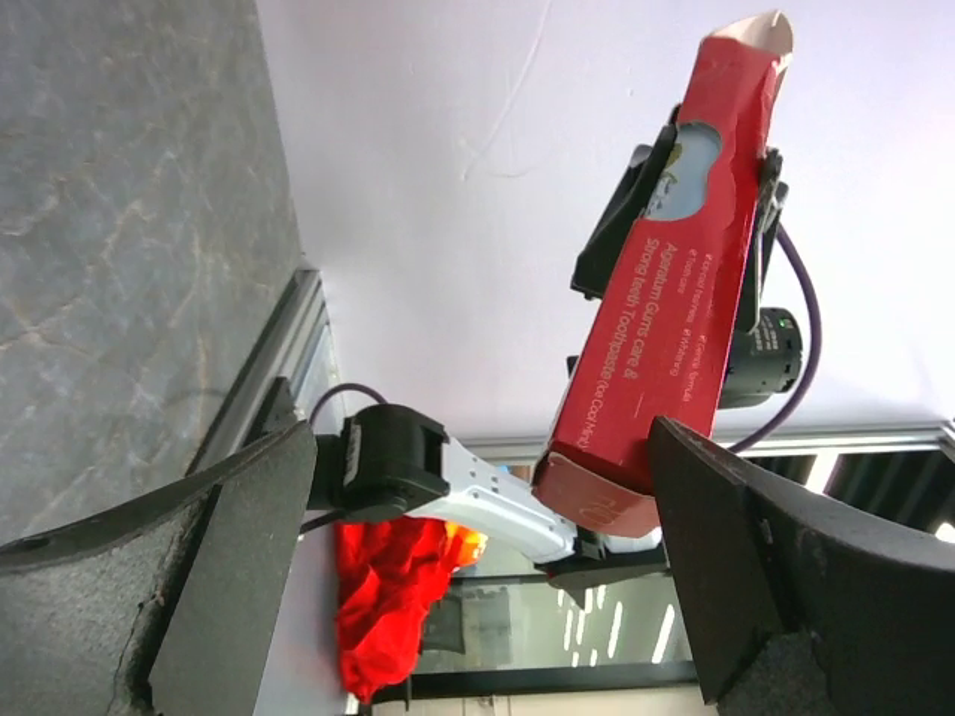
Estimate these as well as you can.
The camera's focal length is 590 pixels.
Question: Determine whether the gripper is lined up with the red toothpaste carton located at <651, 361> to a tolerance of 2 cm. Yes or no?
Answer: no

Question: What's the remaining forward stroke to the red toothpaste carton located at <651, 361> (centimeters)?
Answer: 2.3

